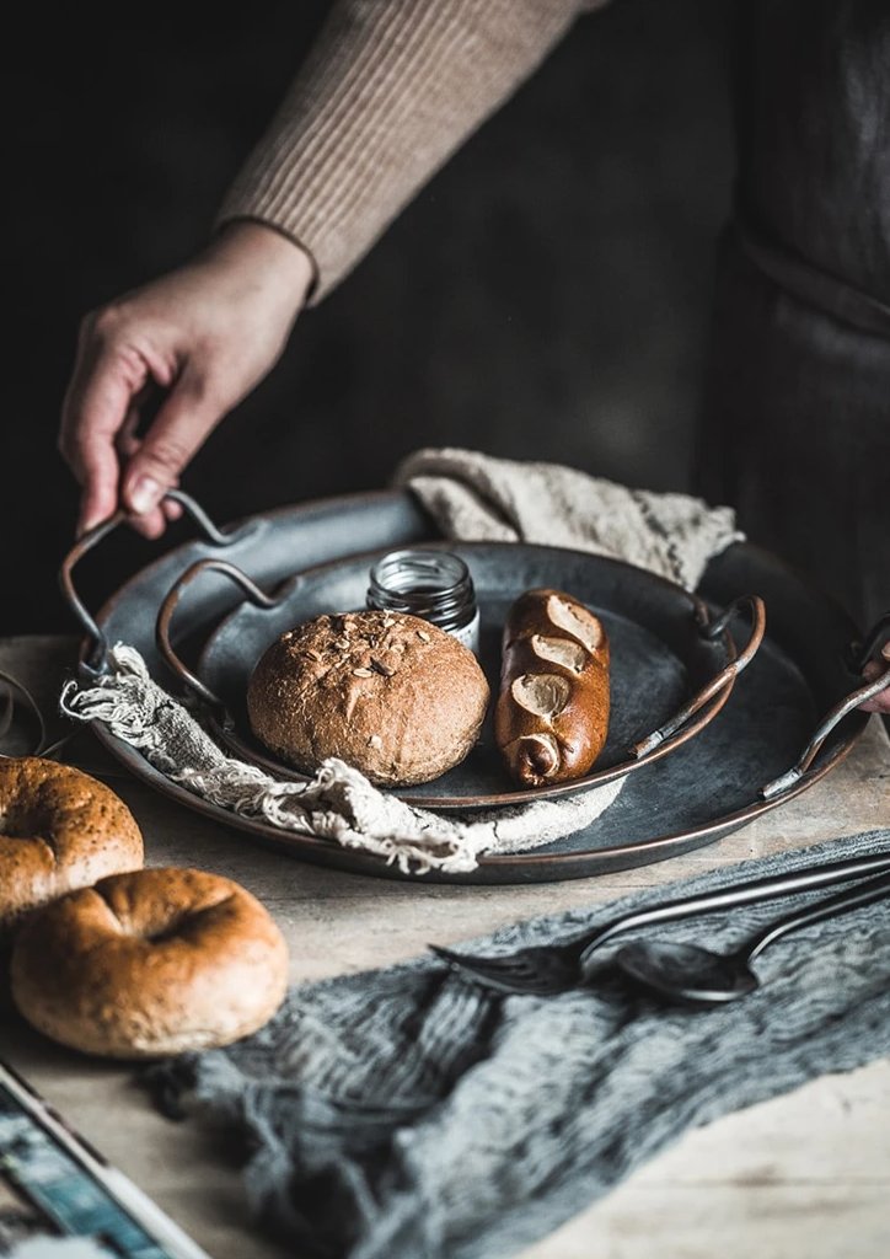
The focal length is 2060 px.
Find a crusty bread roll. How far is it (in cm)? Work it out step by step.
Location: (150, 965)
Opposite edges: (11, 976), (285, 953)
Span in the image = sqrt((285 - 11)^2 + (976 - 953)^2) = 275 px
Real span: about 10.7 cm
Distance = focal length * real span / span in the image = 2060 * 10.7 / 275 = 80.2 cm
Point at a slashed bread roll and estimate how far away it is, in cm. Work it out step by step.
Location: (553, 687)
Opposite edges: (545, 783), (556, 592)
Span in the image = sqrt((556 - 545)^2 + (783 - 592)^2) = 191 px
Real span: about 9.1 cm
Distance = focal length * real span / span in the image = 2060 * 9.1 / 191 = 98.1 cm
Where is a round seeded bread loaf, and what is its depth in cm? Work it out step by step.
Location: (368, 696)
Opposite edges: (250, 689), (486, 703)
Span in the image = sqrt((486 - 250)^2 + (703 - 689)^2) = 236 px
Real span: about 11.0 cm
Distance = focal length * real span / span in the image = 2060 * 11.0 / 236 = 96.0 cm
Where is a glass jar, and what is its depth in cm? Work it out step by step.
Location: (428, 590)
Opposite edges: (374, 564), (478, 617)
Span in the image = sqrt((478 - 374)^2 + (617 - 564)^2) = 117 px
Real span: about 6.1 cm
Distance = focal length * real span / span in the image = 2060 * 6.1 / 117 = 107.4 cm
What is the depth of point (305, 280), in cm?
124.3
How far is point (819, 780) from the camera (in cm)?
95.8
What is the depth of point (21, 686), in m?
1.043
